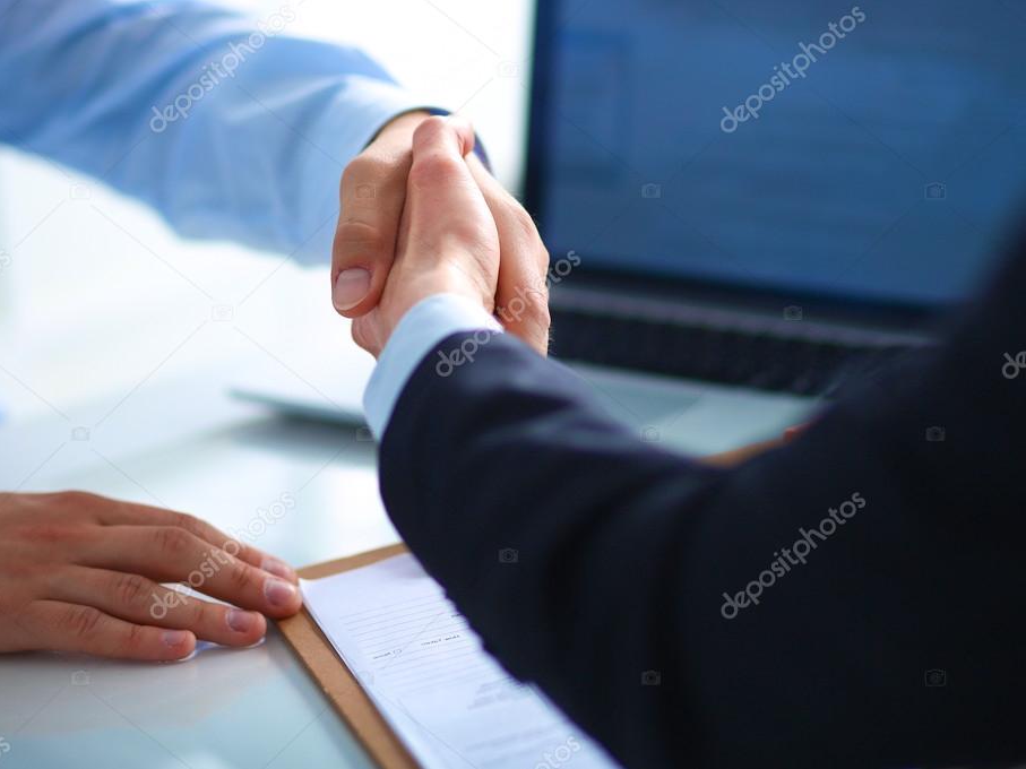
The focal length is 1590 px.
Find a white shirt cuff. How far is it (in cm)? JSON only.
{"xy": [419, 345], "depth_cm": 72.6}
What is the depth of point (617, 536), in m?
0.65
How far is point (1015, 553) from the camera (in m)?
0.60
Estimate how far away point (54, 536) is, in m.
0.91
